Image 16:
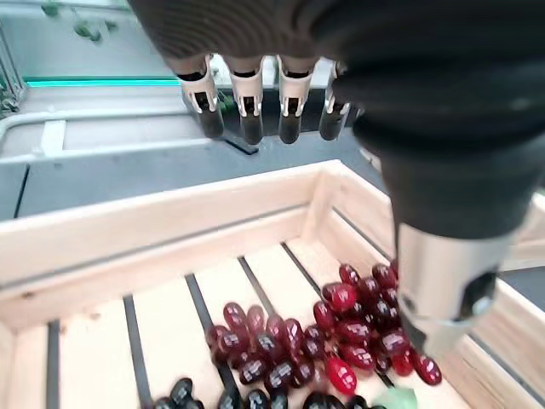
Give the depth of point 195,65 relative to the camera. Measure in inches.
4.1 inches
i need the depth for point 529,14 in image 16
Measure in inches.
1.5 inches
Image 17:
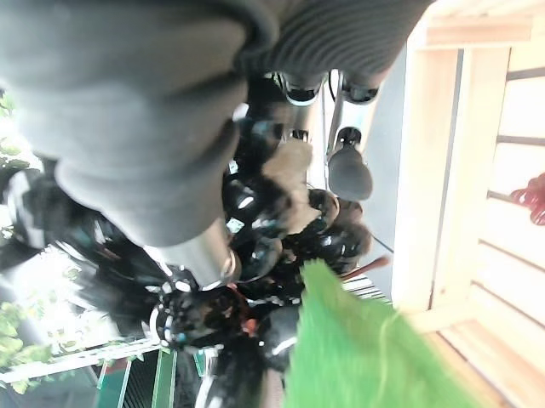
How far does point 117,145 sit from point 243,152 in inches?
2.7 inches
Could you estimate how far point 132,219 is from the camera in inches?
2.8 inches
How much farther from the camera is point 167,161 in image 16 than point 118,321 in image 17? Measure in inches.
17.4 inches
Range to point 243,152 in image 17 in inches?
4.6 inches
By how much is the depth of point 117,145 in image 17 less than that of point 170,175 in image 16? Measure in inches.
18.7 inches
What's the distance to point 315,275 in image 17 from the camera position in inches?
4.6 inches
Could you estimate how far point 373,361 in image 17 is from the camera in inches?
4.2 inches
